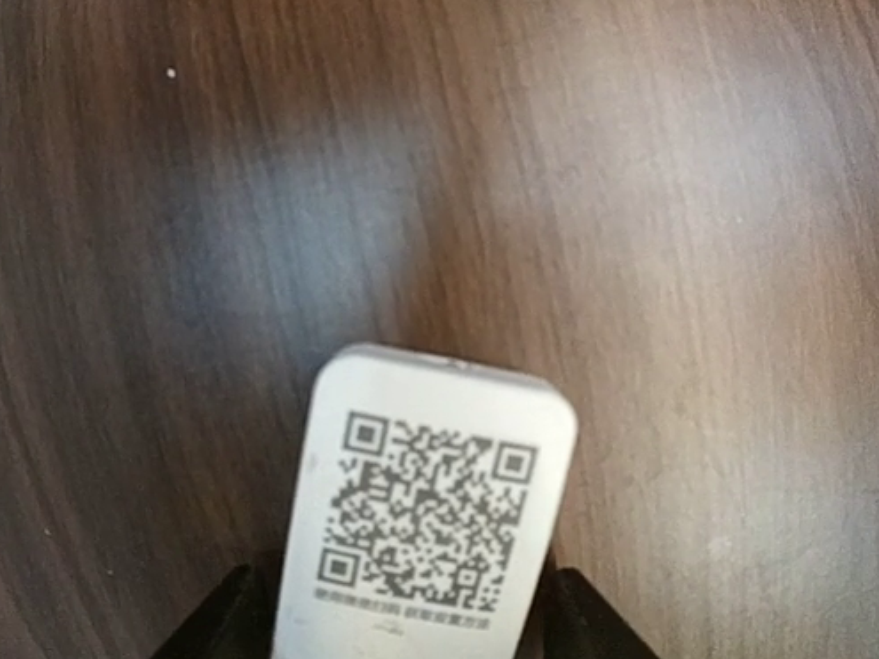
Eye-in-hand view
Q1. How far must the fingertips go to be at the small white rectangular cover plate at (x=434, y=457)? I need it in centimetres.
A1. Distance is 3.6 cm.

